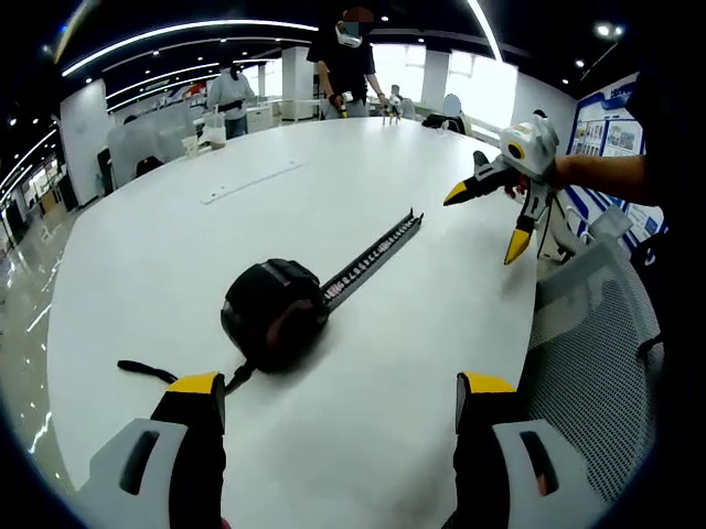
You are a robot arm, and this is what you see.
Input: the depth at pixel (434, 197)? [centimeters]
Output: 47.4 cm
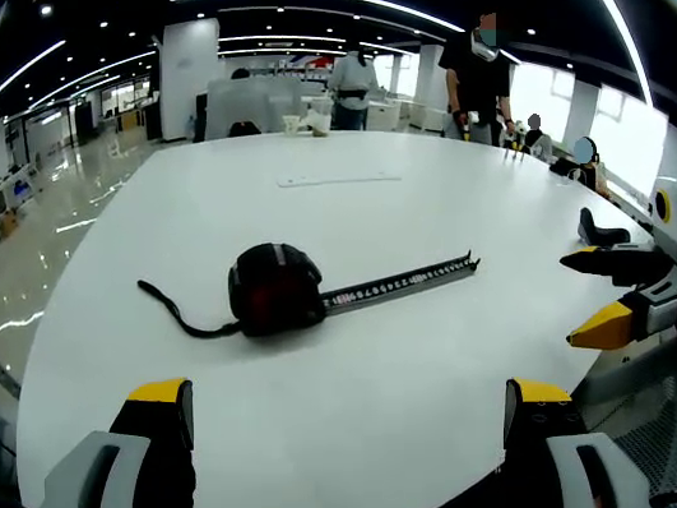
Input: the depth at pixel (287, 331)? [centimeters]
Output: 26.9 cm
